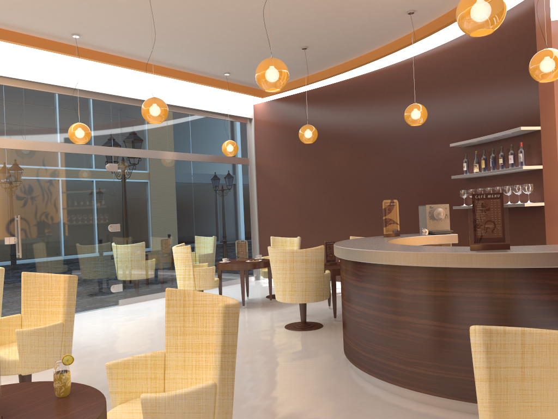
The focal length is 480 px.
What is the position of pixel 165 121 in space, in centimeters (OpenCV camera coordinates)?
(-208, -160, 885)

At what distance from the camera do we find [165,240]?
345 inches

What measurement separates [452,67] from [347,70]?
2.01 metres

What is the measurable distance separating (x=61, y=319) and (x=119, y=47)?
192 inches

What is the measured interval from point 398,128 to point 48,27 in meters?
5.34

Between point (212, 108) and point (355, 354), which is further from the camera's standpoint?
point (212, 108)

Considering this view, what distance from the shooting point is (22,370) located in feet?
11.2

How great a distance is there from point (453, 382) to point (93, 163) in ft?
21.1

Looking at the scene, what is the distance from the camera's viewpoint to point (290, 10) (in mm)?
6181

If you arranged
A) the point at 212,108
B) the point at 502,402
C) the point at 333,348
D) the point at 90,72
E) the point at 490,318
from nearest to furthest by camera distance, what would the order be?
the point at 502,402
the point at 490,318
the point at 333,348
the point at 90,72
the point at 212,108

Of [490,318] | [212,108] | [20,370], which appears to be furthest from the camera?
[212,108]

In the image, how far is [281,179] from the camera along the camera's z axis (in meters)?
9.98

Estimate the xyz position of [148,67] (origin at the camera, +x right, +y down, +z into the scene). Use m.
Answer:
(-2.16, -2.35, 8.01)

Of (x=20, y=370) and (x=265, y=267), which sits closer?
(x=20, y=370)

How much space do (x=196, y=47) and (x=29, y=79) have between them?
247 centimetres

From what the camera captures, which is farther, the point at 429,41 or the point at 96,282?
the point at 96,282

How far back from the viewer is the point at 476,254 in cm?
317

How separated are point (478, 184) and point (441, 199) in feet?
2.40

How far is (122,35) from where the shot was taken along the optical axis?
6753mm

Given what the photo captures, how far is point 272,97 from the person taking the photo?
10206mm

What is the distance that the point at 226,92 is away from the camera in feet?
31.6

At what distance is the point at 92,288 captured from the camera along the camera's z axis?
25.2ft

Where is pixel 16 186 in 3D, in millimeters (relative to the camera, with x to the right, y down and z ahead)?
(-3749, -323, 6904)
